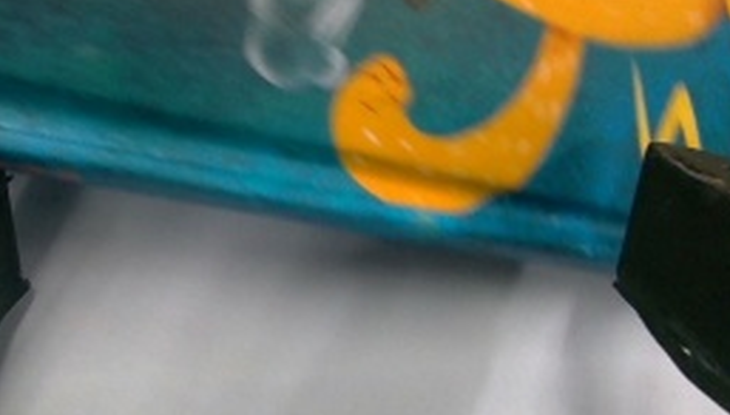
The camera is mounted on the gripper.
Distance of the spot at 100,390 from the lens in millimetres? Answer in a sentence. -> The spot at 100,390 lies at roughly 90 millimetres from the camera.
In this picture, how far from the camera is the spot at 603,396 in millimetres? Answer in a sentence. -> From the viewpoint of this photo, the spot at 603,396 is 118 millimetres away.
Which of the two, the spot at 89,203 or the spot at 186,12, is further from the camera? Answer in a sentence. -> Between the spot at 89,203 and the spot at 186,12, the object deeper in the scene is the spot at 89,203.
